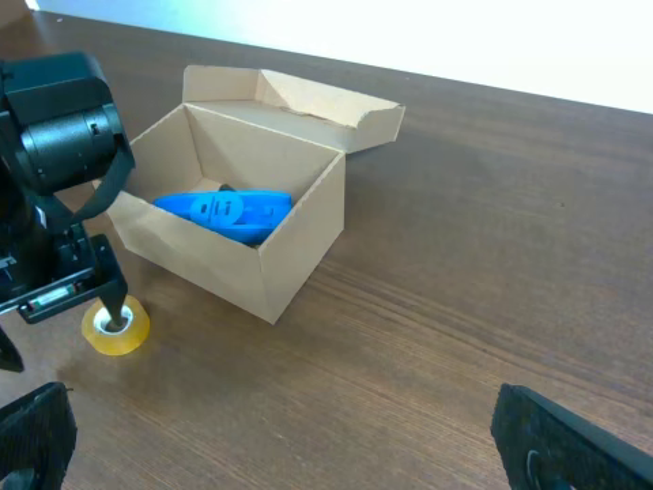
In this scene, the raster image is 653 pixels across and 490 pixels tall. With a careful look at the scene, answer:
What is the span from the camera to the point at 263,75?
21.58 inches

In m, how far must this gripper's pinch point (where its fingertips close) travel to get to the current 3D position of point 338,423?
0.266

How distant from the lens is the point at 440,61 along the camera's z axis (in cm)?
65.8

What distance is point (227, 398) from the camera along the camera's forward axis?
351 millimetres

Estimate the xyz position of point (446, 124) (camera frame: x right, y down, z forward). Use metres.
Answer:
(0.155, -0.157, 0.591)

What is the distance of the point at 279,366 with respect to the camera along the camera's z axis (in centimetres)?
36.9

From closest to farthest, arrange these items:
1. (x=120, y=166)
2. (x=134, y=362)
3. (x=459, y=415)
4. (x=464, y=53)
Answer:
(x=120, y=166), (x=459, y=415), (x=134, y=362), (x=464, y=53)

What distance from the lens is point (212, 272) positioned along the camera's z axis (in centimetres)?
38.8

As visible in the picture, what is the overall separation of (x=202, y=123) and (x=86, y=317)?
0.227m

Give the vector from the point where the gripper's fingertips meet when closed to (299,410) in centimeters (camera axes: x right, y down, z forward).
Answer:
(-1.3, 9.5, 25.1)

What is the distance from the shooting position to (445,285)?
42.3 cm

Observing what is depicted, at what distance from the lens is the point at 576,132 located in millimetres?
573

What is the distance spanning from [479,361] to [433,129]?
32.1cm

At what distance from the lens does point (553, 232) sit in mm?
466

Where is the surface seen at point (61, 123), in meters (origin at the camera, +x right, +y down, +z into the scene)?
(-0.140, -0.065, 0.221)

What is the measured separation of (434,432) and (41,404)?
0.310 metres

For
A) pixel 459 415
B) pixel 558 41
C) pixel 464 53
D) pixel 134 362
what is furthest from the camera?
pixel 464 53

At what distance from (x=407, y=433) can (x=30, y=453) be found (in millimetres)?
302

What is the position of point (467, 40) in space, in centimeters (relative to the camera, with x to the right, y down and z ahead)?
(19.2, -28.2, 62.3)

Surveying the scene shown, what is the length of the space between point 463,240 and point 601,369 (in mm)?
159

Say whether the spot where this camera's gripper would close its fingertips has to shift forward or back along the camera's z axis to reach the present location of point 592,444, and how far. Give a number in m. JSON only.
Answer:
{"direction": "back", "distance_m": 0.023}

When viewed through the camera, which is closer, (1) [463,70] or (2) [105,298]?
(2) [105,298]

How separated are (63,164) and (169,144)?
24.2 cm

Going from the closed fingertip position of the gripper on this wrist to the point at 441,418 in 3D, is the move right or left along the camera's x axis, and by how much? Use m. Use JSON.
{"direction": "right", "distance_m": 0.095}

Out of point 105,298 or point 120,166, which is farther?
point 105,298

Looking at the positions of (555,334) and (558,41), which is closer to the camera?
(555,334)

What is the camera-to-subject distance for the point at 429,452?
326 mm
